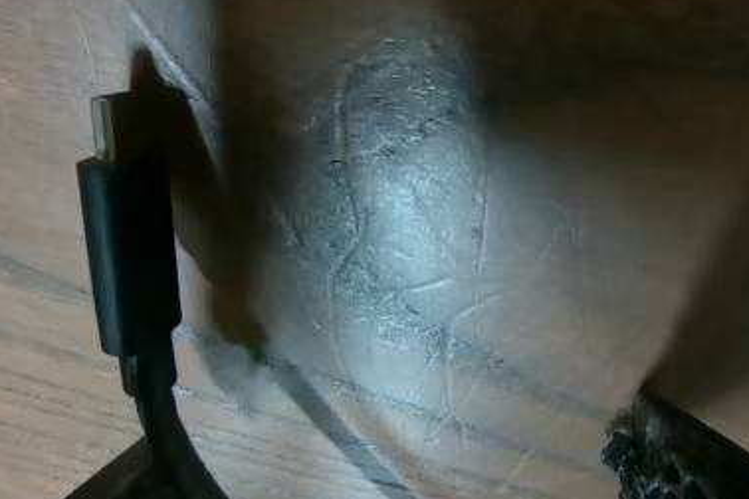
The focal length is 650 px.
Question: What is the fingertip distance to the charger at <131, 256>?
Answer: 0.049 m

